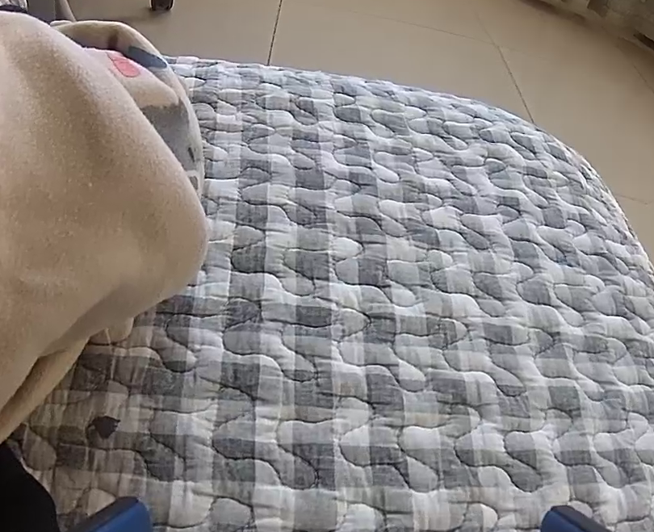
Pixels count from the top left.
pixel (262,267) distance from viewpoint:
29 centimeters
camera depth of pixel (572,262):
34 centimeters
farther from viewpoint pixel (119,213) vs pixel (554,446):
pixel (554,446)
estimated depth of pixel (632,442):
26 centimeters
